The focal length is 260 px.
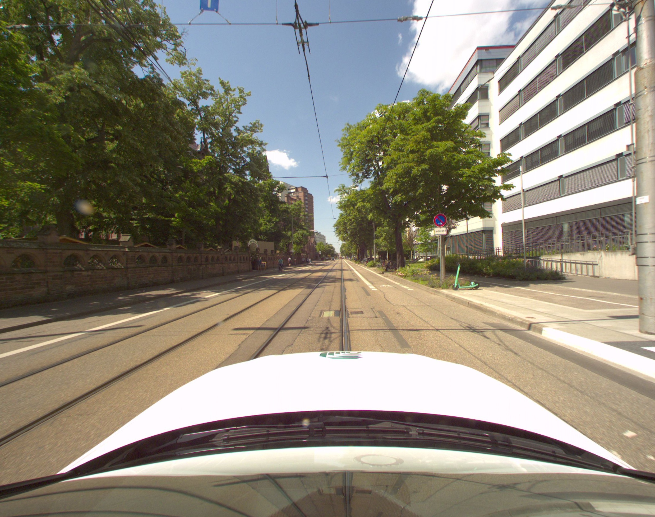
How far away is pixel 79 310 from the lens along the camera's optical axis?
8.80 meters

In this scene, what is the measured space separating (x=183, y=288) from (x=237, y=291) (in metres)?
4.38

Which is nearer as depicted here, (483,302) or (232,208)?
(483,302)

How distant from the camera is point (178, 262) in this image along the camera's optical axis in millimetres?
18154

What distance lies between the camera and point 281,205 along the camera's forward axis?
173 ft

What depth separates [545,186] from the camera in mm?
20374

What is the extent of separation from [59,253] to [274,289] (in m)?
8.41

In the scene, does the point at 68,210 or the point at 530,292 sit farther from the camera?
the point at 68,210

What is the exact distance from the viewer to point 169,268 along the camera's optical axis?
16875 millimetres

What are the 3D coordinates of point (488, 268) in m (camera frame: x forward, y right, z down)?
(15.69, 10.11, 0.62)

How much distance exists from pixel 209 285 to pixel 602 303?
18255 mm

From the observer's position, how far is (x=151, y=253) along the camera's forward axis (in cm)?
1534

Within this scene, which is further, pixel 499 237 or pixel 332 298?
pixel 499 237

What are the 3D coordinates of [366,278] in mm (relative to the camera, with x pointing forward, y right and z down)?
(18945, 2904, 1497)

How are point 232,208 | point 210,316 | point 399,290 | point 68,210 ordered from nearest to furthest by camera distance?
point 210,316 < point 399,290 < point 68,210 < point 232,208

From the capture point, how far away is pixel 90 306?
9633 millimetres

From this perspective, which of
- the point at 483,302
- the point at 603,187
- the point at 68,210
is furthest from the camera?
the point at 603,187

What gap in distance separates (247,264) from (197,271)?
1055 cm

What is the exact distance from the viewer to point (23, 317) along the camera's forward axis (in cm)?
780

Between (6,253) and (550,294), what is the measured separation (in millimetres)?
18611

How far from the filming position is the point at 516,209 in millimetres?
23968

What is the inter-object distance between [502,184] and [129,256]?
1818cm

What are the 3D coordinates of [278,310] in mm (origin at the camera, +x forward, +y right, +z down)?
(7814, -1466, 1531)
